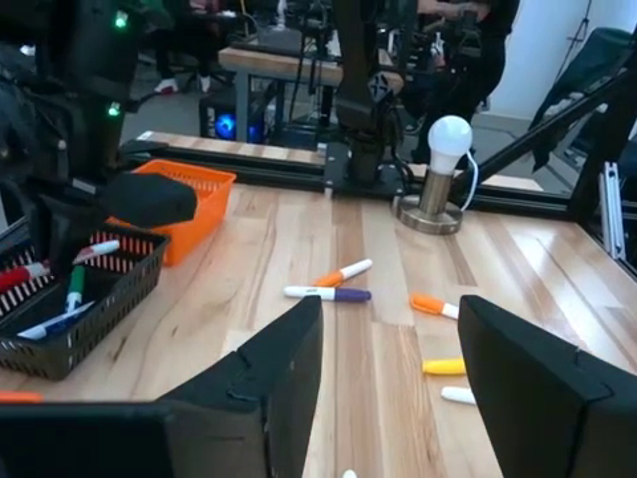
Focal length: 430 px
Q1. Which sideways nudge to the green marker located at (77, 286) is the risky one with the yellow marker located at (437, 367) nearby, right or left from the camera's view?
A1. Right.

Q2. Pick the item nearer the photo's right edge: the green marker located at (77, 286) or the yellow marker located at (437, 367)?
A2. The yellow marker.

